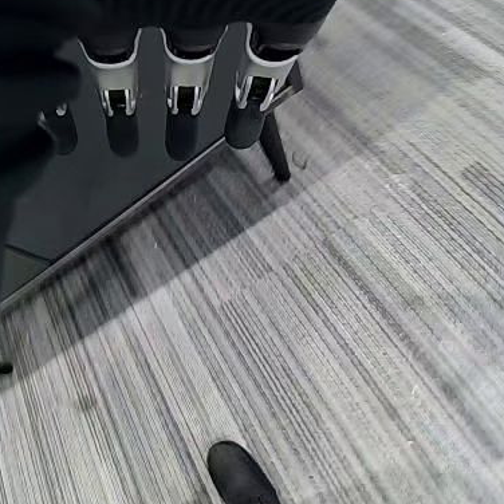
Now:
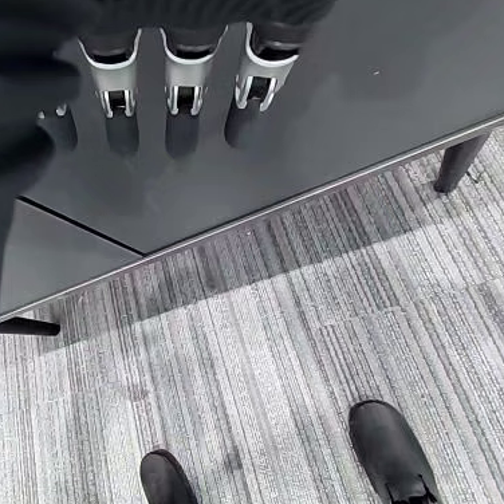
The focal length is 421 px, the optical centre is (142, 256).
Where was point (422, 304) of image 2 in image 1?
[288, 266]
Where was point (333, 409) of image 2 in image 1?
[242, 366]
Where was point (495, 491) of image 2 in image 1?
[372, 394]
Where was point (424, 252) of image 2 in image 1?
[281, 227]
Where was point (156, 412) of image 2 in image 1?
[106, 414]
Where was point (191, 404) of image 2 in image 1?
[133, 397]
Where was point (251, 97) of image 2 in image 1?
on the gripper
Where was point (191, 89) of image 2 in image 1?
on the gripper
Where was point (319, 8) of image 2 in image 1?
on the gripper
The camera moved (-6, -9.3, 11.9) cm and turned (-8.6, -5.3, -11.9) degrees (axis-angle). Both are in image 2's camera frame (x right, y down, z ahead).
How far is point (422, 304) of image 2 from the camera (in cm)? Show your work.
In image 1: (288, 266)
Lens distortion: small
With the camera's turn undone = (288, 266) rotated by (8.6, 5.3, 11.9) degrees = (335, 238)
Parallax in x = 335 - 422 = -87 px
Pixels from centre = 335 - 142 = 193 px
Depth = (focal length × move right - pixels from centre × move ahead) / parallax = (421 × (-6) - 193 × 11.9) / (-87) = (-2526 - 2296.7) / (-87) = -4822.7 / (-87) = 55.4 cm
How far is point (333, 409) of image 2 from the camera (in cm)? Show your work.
In image 1: (242, 366)
Lens distortion: small
With the camera's turn undone = (242, 366) rotated by (8.6, 5.3, 11.9) degrees = (262, 325)
Parallax in y = 325 - 409 = -84 px
Pixels from centre = 325 - 256 = 69 px
Depth = (focal length × move down - pixels from centre × move ahead) / parallax = (421 × (-9.3) - 69 × 11.9) / (-84) = (-3915.3 - 821.1) / (-84) = -4736.4 / (-84) = 56.4 cm
